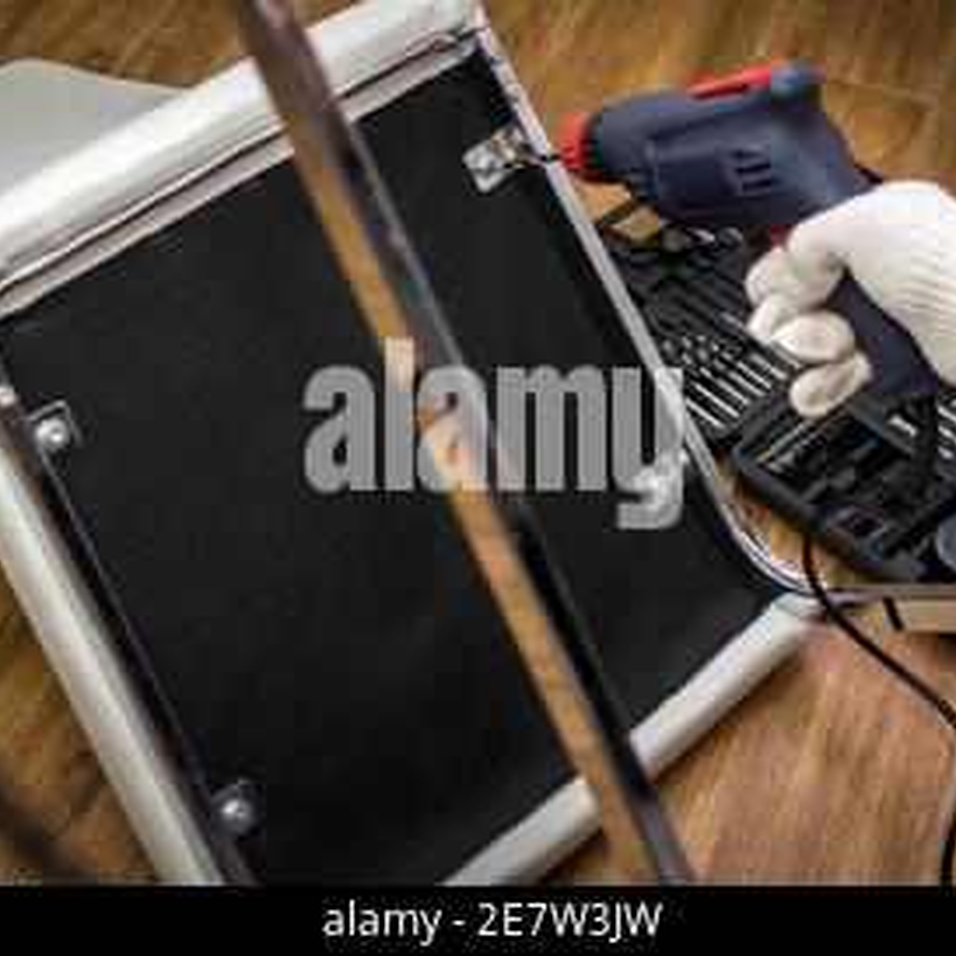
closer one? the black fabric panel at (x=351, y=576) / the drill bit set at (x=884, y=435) the black fabric panel
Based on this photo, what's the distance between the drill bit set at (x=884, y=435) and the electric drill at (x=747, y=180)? 1.4 ft
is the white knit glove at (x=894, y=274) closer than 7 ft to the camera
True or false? true
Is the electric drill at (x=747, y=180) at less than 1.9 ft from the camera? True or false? false
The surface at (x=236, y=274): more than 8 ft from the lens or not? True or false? false
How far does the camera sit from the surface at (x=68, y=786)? 4.9 ft
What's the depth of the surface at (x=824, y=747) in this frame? 5.1 ft
